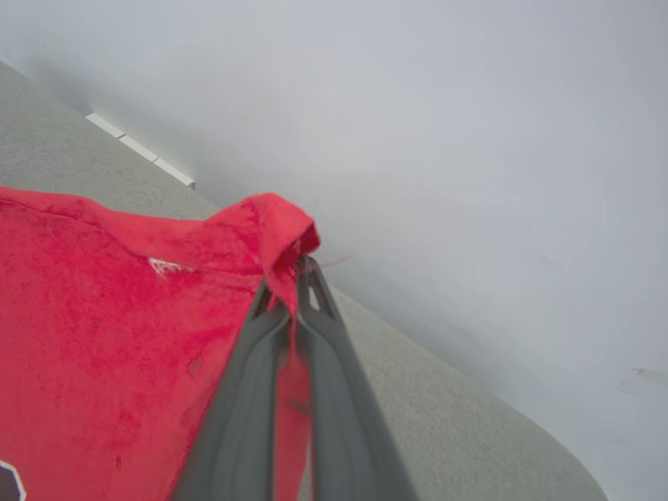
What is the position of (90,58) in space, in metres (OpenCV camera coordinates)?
(-0.418, -0.332, 0.523)

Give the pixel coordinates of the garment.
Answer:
[55,278]

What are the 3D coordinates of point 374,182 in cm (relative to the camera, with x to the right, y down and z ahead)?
(5.1, -8.8, 44.6)

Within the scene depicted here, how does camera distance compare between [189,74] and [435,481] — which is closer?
[435,481]

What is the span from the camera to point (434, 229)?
45.5 cm

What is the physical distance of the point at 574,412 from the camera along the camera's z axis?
1.806 feet

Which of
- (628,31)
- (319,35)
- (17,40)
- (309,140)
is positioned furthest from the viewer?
(17,40)

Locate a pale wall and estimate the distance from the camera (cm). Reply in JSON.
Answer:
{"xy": [472, 140], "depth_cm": 36.7}

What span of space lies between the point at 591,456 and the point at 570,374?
20.3 centimetres

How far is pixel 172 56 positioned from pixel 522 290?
0.566m

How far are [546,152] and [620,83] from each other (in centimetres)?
7.4

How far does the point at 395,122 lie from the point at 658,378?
0.450 metres

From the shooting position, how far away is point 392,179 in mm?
433

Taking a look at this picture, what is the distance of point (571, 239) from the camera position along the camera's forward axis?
390mm

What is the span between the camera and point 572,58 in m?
0.294

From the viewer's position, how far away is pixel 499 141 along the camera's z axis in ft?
1.172

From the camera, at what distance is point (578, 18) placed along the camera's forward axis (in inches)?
10.85

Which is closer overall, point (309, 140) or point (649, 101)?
point (649, 101)

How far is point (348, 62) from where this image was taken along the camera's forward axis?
0.365 m
